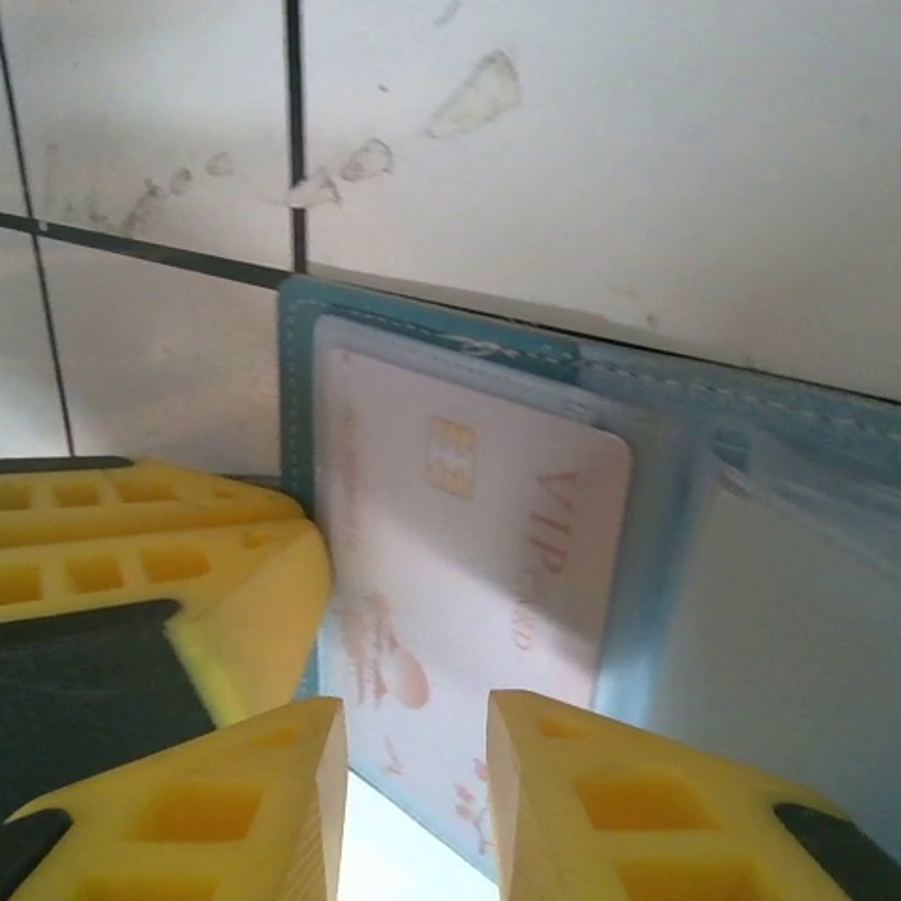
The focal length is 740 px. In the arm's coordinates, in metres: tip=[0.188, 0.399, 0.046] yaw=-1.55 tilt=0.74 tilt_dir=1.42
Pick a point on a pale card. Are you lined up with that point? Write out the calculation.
Pale card: at (513, 545)
Going straight down, the gripper lands at: (533, 639)
Gap right in the image ≈ -0.005 m
Gap up in the image ≈ 0.014 m
Image right, in the arm's axes = (cos(yaw), sin(yaw)) = (cos(-1.55), sin(-1.55)) = (0.021, -1.000)
Image up, in the arm's axes = (-sin(yaw), cos(yaw)) = (1.000, 0.021)
Move = gap right × image right + gap up × image up = -0.005 × (0.021, -1.000) + 0.014 × (1.000, 0.021) = (0.014, 0.005) m
Target = tip + move = (0.188, 0.399) + (0.014, 0.005) = (0.202, 0.404) m
Length of the move = √(0.014² + 0.005²) = 0.015 m
Lined up (within 0.02 m)? 0.015 < 0.02, so yes
